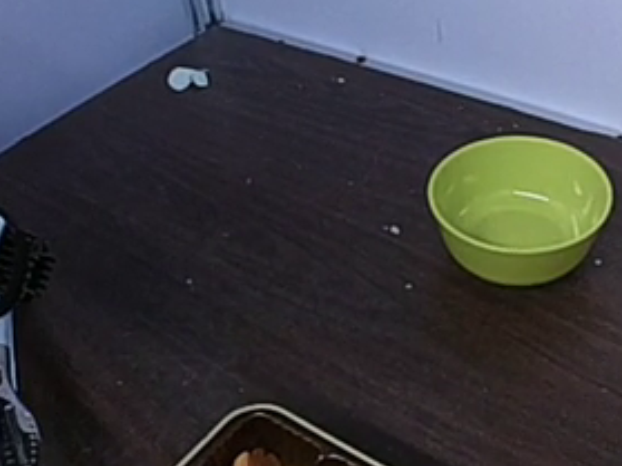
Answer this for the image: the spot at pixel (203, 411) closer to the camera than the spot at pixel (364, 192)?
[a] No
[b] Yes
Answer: b
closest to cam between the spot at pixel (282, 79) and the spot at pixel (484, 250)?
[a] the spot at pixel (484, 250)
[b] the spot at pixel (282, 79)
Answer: a
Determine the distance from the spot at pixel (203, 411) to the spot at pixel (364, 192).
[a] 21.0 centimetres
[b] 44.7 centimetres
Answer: a
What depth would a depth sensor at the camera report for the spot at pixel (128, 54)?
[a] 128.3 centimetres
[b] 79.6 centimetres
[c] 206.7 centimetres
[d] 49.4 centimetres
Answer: b
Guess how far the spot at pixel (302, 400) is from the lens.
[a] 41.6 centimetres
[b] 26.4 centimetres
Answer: a
